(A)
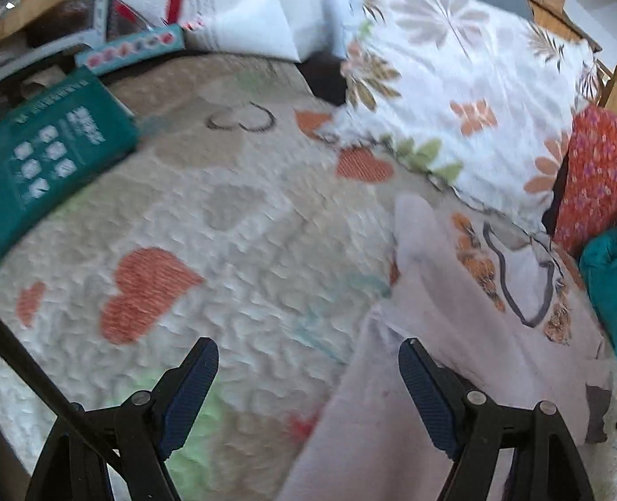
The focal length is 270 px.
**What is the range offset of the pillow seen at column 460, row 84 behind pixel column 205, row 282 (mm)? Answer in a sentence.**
Along the optical axis, the pillow seen at column 460, row 84 is offset behind pixel column 205, row 282 by 104 mm.

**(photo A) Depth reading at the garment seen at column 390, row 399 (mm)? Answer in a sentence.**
The range from the camera to the garment seen at column 390, row 399 is 162 mm.

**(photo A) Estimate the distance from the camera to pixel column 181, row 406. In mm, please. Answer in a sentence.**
Seen from the camera, pixel column 181, row 406 lies at a depth of 69 mm.

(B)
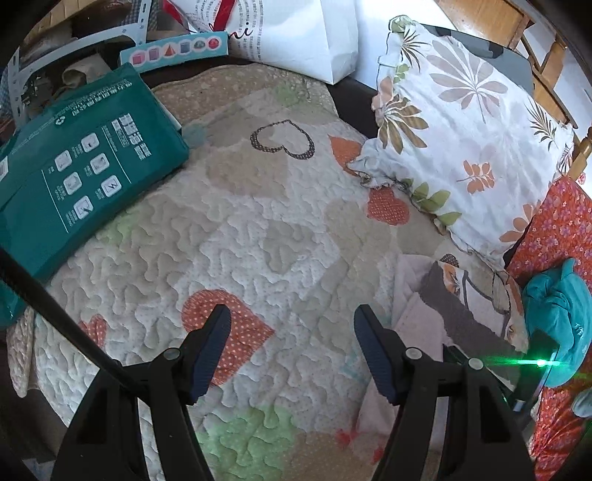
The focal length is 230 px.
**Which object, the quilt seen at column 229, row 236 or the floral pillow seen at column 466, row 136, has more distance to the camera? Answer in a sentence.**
Comparing the quilt seen at column 229, row 236 with the floral pillow seen at column 466, row 136, the object at greater depth is the floral pillow.

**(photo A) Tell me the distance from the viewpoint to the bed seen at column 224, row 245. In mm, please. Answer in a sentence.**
The range from the camera to the bed seen at column 224, row 245 is 228 mm.

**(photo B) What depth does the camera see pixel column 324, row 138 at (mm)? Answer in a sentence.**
From where the picture was taken, pixel column 324, row 138 is about 367 mm away.

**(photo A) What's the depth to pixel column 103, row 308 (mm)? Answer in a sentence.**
In camera coordinates, pixel column 103, row 308 has a depth of 165 mm.

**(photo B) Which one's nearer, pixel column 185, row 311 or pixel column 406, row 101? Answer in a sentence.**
When pixel column 185, row 311 and pixel column 406, row 101 are compared by distance to the camera, the closer is pixel column 185, row 311.

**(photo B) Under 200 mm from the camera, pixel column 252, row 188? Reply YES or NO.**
NO

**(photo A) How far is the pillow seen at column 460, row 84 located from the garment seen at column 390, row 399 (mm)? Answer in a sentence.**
A string stretched from the pillow seen at column 460, row 84 to the garment seen at column 390, row 399 would measure 412 mm.

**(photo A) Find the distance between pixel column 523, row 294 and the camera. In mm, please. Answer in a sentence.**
The estimated depth of pixel column 523, row 294 from the camera is 257 mm.

